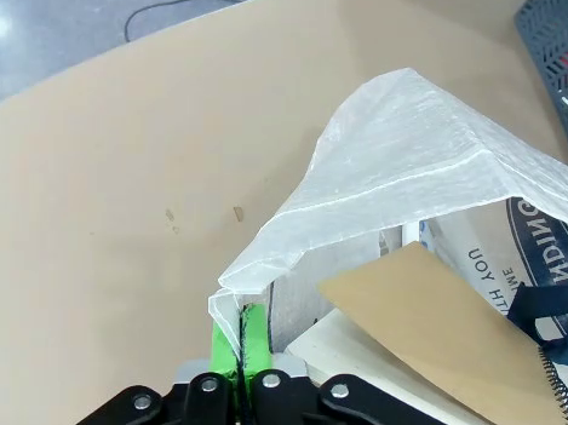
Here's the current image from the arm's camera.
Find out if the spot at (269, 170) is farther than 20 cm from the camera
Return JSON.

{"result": true}

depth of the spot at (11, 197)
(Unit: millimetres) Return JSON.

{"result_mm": 356}

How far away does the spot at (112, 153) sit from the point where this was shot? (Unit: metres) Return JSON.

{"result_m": 0.367}

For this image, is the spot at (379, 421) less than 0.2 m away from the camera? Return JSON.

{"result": true}

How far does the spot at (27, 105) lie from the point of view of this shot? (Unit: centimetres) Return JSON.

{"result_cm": 36.8}

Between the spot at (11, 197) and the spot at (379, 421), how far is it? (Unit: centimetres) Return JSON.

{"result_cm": 38.9}

